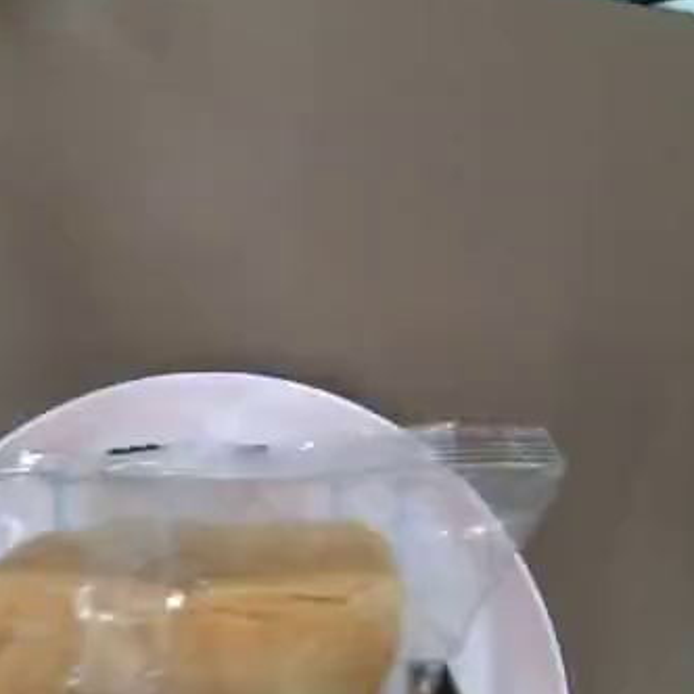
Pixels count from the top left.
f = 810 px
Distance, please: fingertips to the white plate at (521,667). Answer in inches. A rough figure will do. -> 4 in.
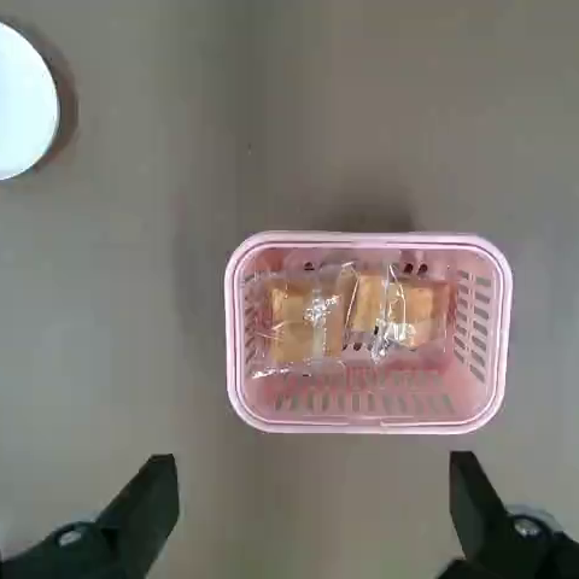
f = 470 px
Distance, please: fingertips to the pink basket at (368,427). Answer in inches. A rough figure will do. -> 12 in.
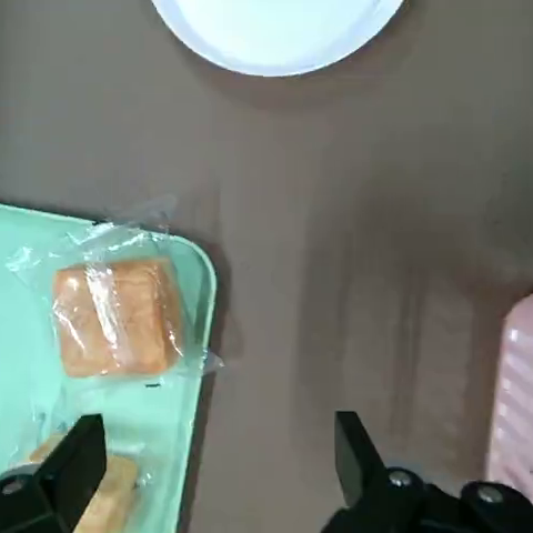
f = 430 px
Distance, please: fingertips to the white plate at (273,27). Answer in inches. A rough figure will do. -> 10 in.
